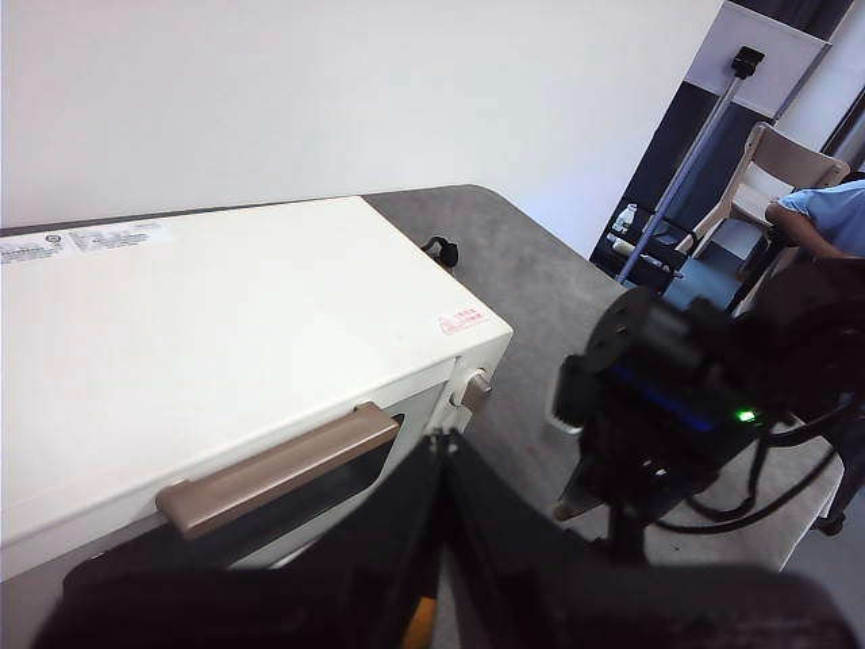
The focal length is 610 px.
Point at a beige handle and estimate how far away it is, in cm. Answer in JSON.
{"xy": [199, 506], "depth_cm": 29.0}
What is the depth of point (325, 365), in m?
0.375
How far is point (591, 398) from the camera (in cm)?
38.4
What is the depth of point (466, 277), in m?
0.914
